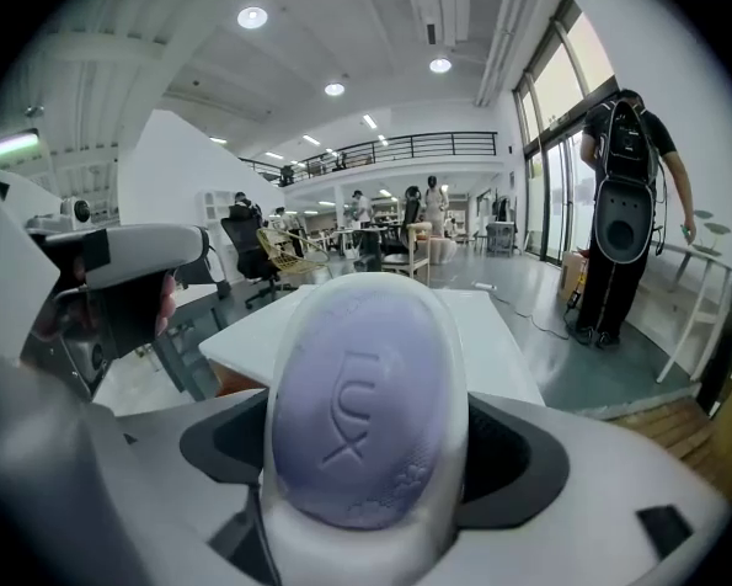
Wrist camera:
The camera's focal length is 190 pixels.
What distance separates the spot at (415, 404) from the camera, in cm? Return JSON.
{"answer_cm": 5.9}

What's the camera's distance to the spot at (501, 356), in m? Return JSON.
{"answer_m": 0.240}

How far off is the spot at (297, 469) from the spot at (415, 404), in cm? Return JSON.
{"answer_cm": 5.9}

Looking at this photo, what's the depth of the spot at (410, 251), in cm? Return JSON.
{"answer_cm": 126.9}

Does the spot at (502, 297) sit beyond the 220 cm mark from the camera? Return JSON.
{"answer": false}

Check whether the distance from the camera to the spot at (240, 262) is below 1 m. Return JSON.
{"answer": false}

